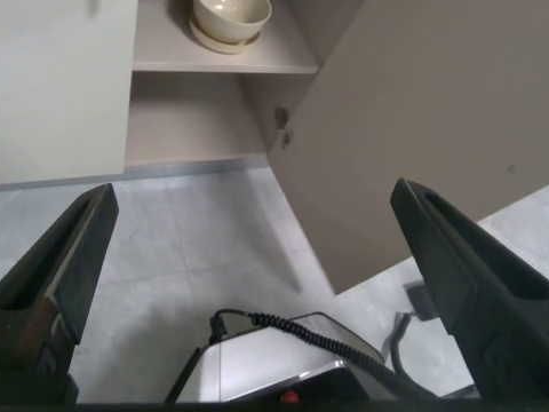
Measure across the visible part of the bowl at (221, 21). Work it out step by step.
True span ≈ 12.9 cm
Opposite edges: (197, 21), (265, 21)
Span in the image = 265 - 197 = 68 px
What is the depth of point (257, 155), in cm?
98.4
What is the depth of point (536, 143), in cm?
47.8
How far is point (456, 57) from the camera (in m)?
0.527
